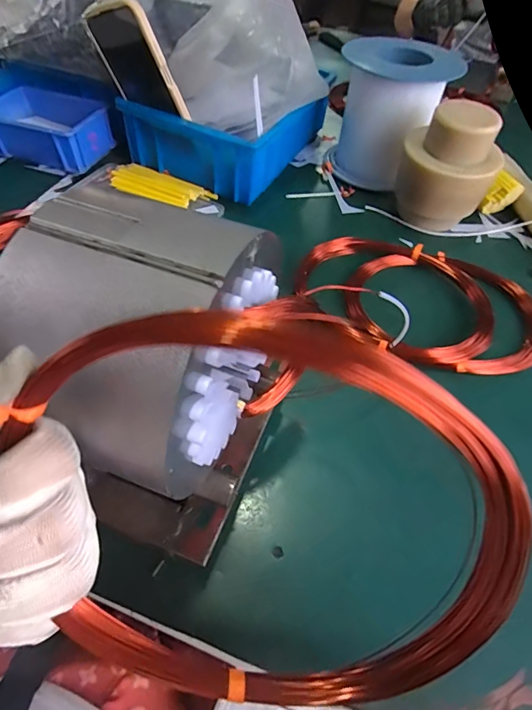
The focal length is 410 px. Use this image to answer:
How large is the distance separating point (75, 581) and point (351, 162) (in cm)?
59.1

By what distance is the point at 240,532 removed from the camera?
308 mm

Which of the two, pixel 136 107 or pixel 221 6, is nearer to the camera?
pixel 221 6

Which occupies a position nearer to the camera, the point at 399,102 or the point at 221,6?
the point at 221,6

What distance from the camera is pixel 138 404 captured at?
20.4 cm

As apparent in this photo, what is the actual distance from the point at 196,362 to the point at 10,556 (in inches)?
3.87

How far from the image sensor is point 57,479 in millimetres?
150

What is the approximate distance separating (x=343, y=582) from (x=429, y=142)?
1.525ft

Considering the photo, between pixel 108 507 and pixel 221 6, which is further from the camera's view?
pixel 221 6

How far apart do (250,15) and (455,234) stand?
0.345 metres

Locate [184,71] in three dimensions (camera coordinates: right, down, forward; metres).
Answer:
(-0.096, -0.332, 0.485)

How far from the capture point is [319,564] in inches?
11.86

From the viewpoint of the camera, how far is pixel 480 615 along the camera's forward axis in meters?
0.167

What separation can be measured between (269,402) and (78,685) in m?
0.265

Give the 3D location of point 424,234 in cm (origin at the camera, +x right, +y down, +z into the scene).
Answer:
(20.5, -15.6, 53.7)

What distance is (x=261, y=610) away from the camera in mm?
281

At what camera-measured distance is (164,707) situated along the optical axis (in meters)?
0.319

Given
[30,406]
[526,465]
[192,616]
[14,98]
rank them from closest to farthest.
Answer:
1. [30,406]
2. [192,616]
3. [526,465]
4. [14,98]

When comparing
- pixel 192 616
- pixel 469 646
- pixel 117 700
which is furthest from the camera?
pixel 117 700

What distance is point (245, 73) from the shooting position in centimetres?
48.0

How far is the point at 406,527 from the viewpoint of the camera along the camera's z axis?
0.301 metres

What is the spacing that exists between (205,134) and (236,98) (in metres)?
0.072

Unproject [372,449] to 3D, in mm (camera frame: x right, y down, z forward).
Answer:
(86, 76, 335)
